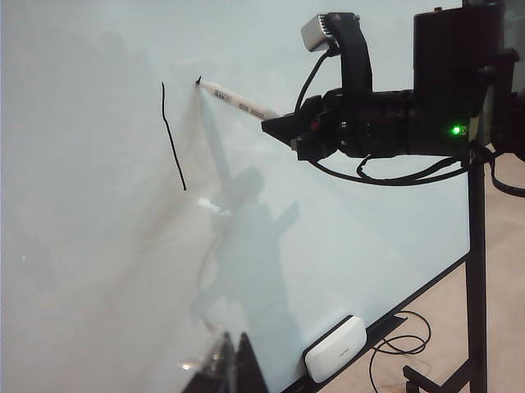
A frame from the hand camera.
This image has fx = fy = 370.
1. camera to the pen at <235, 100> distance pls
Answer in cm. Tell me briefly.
I'd estimate 47.3 cm.
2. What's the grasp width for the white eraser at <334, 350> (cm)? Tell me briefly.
6.2 cm or so.
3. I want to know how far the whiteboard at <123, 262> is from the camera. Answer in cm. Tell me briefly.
Somewhere near 43.7 cm.
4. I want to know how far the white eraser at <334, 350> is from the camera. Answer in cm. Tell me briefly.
Approximately 63.2 cm.
